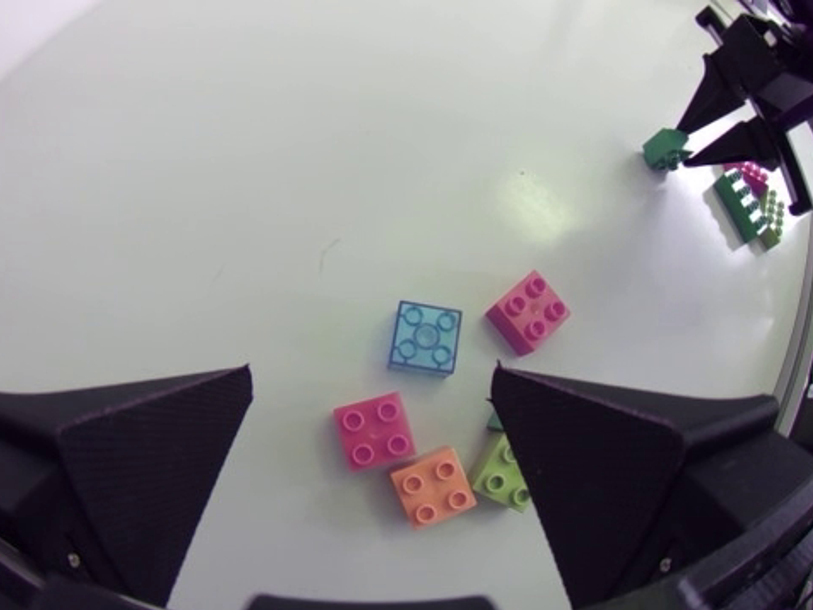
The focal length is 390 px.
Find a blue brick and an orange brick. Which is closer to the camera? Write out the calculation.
Blue brick: pixel (426, 323), depth ≈ 18.0 cm
Orange brick: pixel (432, 490), depth ≈ 15.3 cm
Depths: 15.3 < 18.0
Answer: orange brick
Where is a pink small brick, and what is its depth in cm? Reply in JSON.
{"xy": [373, 423], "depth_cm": 16.5}
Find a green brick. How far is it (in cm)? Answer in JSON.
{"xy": [497, 481], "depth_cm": 15.3}
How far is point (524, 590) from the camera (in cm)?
14.6
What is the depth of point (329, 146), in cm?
24.0
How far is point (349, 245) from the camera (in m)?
0.22
